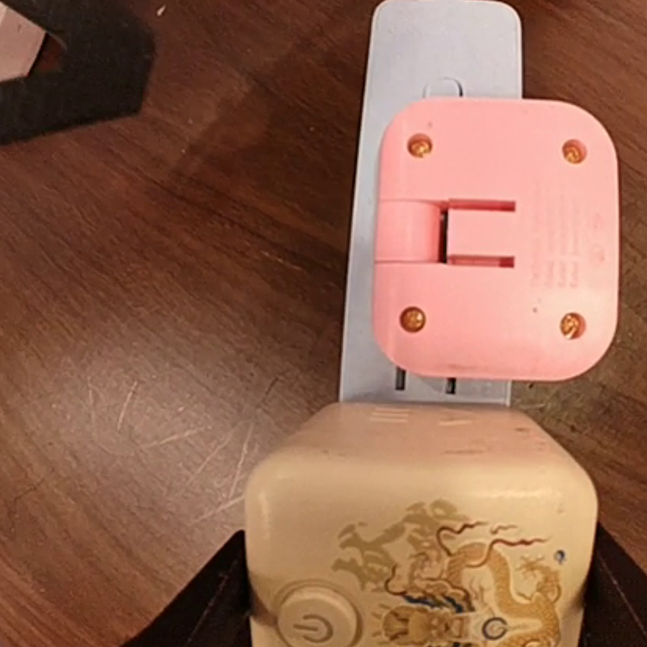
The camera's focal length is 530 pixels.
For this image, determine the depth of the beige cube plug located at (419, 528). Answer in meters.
0.071 m
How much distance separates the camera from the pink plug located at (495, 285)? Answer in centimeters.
11.5 cm
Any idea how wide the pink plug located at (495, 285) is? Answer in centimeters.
5.5 cm
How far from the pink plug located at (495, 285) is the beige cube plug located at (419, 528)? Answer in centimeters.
5.9 cm
